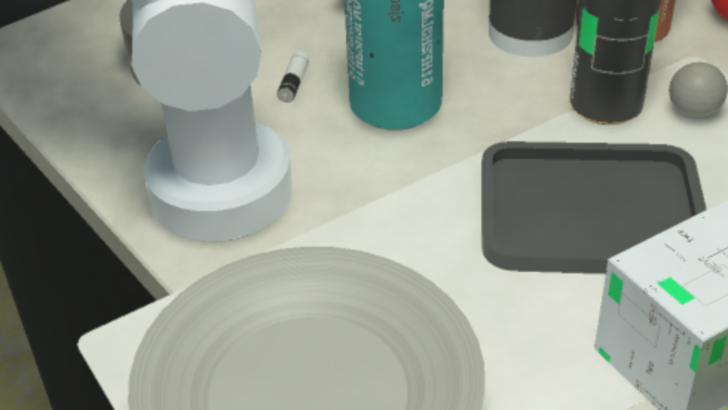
(1) Say which is more distant from the camera: the surface at column 86, row 247 or the battery at column 293, row 76. Tell me briefly.
Solution: The surface at column 86, row 247, I'd say.
(2) Depth reading at the jar at column 394, row 24? Tell me briefly.
Solution: Roughly 74.8 cm from the viewpoint.
(3) Given 30 cm, is the surface at column 669, row 265 nearer the camera than that? Reply YES or NO.
Solution: NO.
